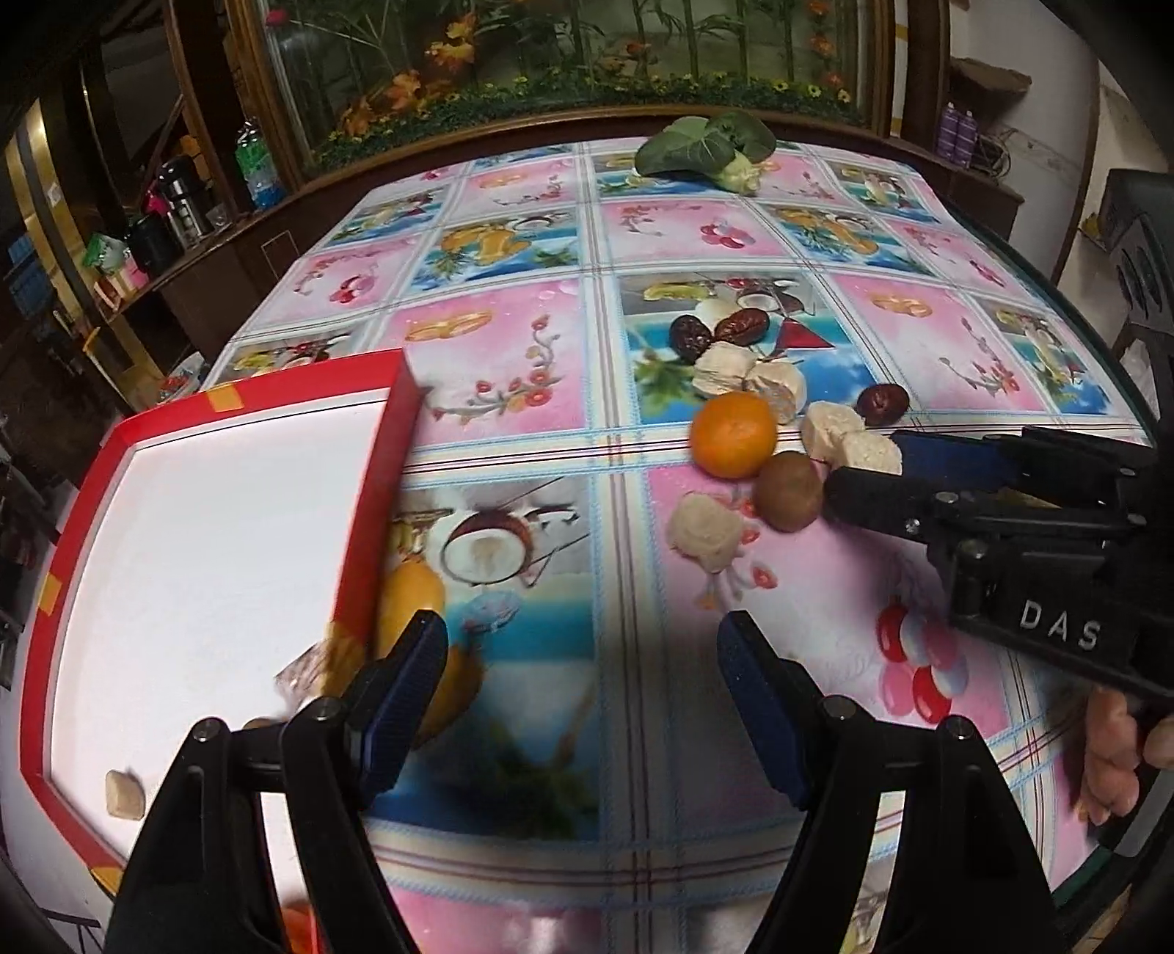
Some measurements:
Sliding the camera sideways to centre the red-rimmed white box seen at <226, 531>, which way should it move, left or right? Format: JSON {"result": "left"}
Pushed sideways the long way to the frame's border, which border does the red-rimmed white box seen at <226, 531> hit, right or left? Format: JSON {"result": "right"}
